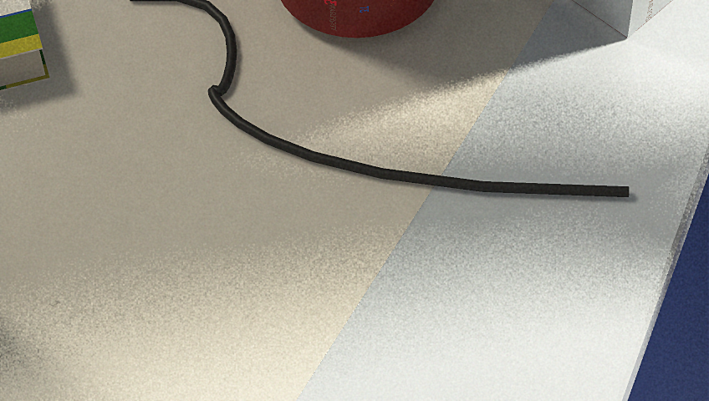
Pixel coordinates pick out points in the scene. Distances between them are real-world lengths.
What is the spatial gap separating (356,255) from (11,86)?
17.2cm

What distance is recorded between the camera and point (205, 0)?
815 mm

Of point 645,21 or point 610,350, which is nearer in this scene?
point 610,350

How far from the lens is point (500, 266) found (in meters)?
0.735

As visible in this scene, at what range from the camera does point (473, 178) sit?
761 mm

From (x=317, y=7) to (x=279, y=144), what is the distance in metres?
0.064

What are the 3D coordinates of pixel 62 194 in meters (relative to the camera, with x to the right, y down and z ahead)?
(-0.120, -0.003, 0.760)

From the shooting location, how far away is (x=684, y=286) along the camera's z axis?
1.475 m

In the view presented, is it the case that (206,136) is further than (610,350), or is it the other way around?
(206,136)

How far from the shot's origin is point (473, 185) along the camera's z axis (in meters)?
0.753

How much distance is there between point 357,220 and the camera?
74.9 centimetres

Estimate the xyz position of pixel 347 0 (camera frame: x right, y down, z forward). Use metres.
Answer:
(-0.003, -0.084, 0.779)

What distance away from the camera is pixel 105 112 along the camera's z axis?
78.5cm

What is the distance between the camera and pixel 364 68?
2.611 ft

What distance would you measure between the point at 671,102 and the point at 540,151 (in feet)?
0.203

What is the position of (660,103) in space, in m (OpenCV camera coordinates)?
(0.129, -0.041, 0.782)

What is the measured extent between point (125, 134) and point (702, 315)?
784mm

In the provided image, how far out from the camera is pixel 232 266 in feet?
2.419

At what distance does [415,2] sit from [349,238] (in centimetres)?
11.6
